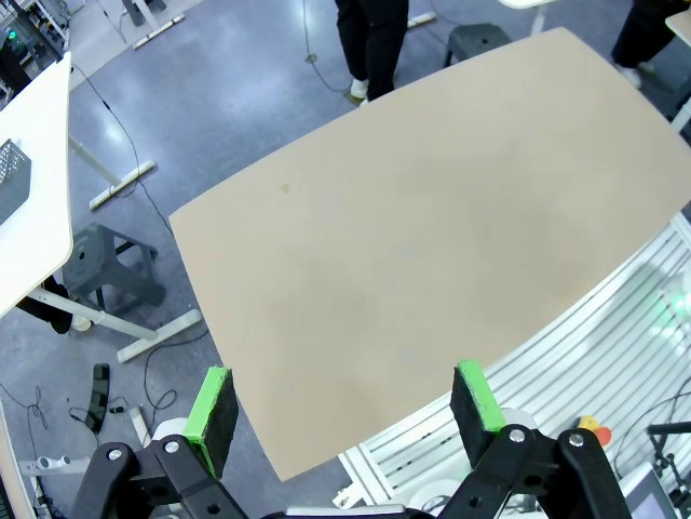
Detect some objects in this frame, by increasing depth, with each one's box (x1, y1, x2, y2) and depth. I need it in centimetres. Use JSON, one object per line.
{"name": "white table", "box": [0, 53, 202, 362], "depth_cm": 87.7}
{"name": "gray plastic stool", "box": [63, 224, 165, 315], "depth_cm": 139.1}
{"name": "gray plastic stool", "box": [444, 24, 511, 68], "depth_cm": 148.3}
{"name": "white table", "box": [68, 134, 157, 211], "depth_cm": 198.8}
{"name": "white table", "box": [133, 0, 186, 50], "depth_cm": 259.9}

